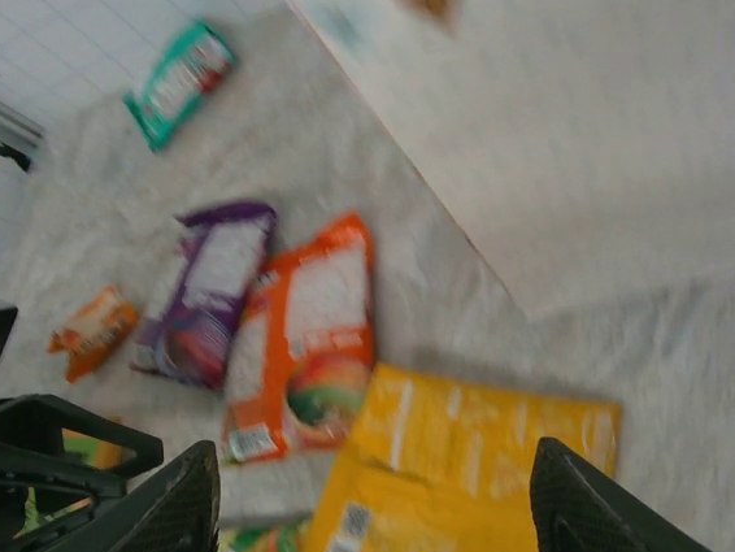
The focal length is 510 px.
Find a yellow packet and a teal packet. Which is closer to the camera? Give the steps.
Yellow packet: at (422, 511), depth ≈ 24.9 cm
Teal packet: at (198, 59), depth ≈ 57.0 cm
Depths: 24.9 < 57.0
Closer to the camera: yellow packet
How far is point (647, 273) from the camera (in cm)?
25.6
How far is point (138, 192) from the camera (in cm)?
58.8
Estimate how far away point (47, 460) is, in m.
0.228
